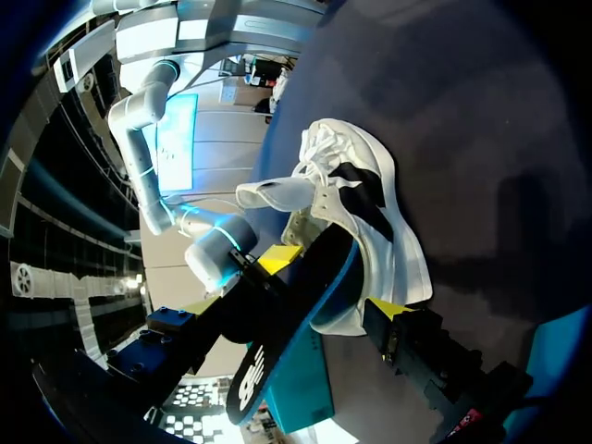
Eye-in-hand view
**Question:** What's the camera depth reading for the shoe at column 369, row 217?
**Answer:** 164 mm.

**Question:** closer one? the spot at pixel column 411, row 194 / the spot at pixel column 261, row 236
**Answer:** The spot at pixel column 411, row 194.

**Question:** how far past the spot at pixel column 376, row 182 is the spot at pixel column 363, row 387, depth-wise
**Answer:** 61 mm.

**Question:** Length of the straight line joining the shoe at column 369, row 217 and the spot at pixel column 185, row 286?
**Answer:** 2377 mm.

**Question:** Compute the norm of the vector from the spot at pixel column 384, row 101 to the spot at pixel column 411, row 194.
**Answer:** 128 mm.

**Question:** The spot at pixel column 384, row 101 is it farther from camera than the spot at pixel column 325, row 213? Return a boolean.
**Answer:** True

